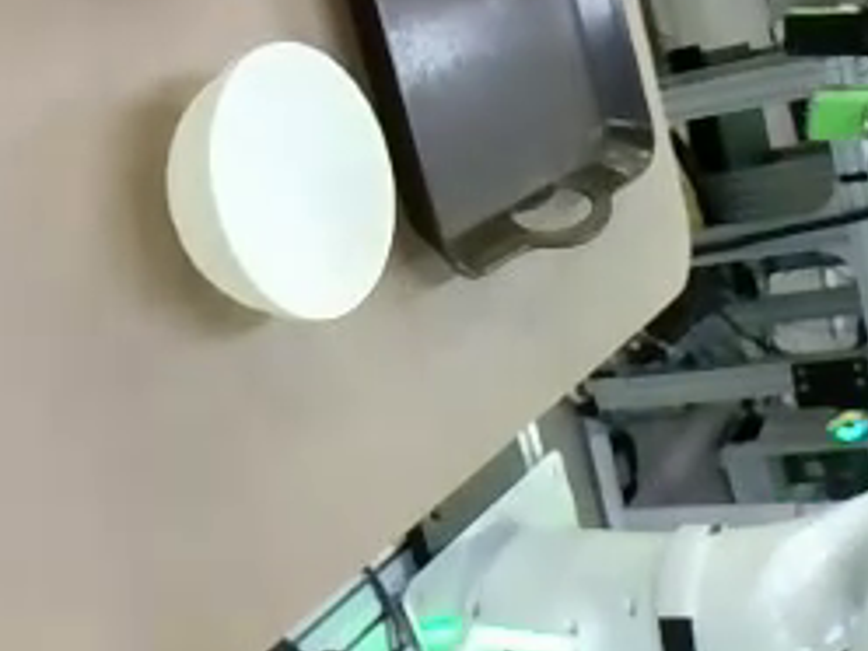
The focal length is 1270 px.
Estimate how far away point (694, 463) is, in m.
3.00
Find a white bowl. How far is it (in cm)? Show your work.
Position in the image: (278, 169)
Edge pixels: (280, 43), (280, 316)
Apparent span = 316 − 43 = 273 px
Real span ≈ 12.0 cm
Distance = focal length × real span / apparent span = 1270 × 12.0 / 273 = 55.8 cm
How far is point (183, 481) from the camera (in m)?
0.57
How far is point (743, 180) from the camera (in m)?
2.79
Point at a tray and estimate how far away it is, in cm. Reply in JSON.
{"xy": [502, 57], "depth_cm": 77.8}
